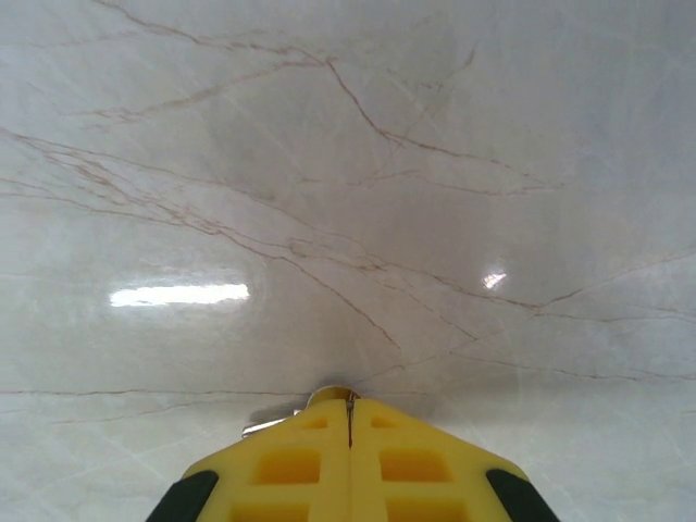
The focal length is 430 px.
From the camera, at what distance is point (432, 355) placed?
0.09 m

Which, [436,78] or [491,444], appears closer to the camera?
[436,78]

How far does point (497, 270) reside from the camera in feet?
0.28

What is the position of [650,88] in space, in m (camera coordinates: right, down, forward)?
(0.052, -0.029, 0.071)

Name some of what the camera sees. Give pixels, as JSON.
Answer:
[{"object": "key", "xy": [272, 424]}]

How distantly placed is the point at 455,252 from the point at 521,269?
0.045ft

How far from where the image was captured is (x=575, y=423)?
3.86 inches

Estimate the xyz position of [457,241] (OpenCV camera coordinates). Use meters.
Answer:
(0.022, -0.004, 0.083)

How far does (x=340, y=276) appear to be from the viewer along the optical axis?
0.09 metres

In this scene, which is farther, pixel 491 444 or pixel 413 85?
pixel 491 444

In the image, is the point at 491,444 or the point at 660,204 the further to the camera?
the point at 491,444

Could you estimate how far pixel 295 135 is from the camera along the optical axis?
7.6cm

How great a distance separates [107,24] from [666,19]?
0.09 m

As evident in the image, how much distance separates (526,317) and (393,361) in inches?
1.16

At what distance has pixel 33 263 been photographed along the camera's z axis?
8.8 cm

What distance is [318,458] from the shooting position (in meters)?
0.07

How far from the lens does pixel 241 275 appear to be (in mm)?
87

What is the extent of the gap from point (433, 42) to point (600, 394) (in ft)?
0.27
